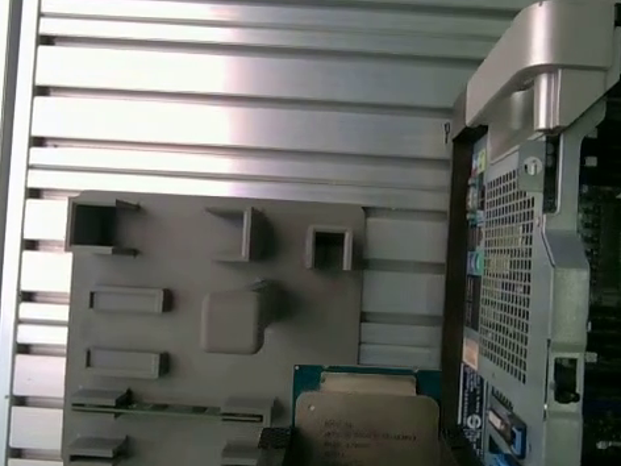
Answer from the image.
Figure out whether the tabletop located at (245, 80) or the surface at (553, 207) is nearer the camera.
Closer: the surface at (553, 207)
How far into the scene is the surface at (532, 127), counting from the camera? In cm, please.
Somewhere near 25.6 cm.
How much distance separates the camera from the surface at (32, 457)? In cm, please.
About 40.4 cm.
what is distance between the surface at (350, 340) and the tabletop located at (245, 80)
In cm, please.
Roughly 21.4 cm in a straight line.
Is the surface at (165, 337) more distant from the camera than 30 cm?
Yes.
